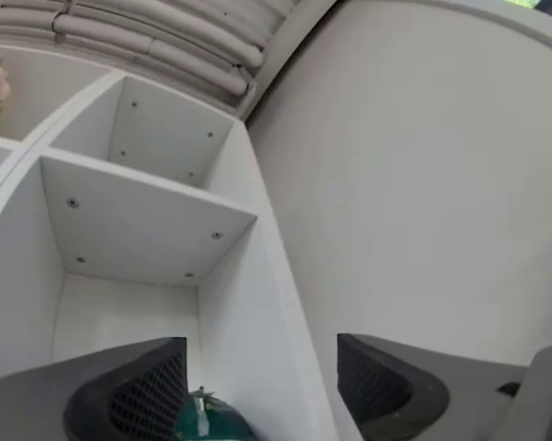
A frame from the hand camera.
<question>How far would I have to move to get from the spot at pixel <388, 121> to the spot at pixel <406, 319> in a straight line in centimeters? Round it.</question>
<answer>54 cm</answer>
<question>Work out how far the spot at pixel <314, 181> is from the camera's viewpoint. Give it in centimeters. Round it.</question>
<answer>71 cm</answer>
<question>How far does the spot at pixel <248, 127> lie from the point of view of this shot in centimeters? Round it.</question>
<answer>126 cm</answer>
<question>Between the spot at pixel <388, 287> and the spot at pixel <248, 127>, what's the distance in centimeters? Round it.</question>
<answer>122 cm</answer>
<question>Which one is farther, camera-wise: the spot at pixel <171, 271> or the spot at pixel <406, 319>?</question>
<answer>the spot at pixel <406, 319></answer>
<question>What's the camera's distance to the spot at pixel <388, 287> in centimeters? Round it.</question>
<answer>43 cm</answer>
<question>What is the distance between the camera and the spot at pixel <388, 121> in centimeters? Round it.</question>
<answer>54 cm</answer>
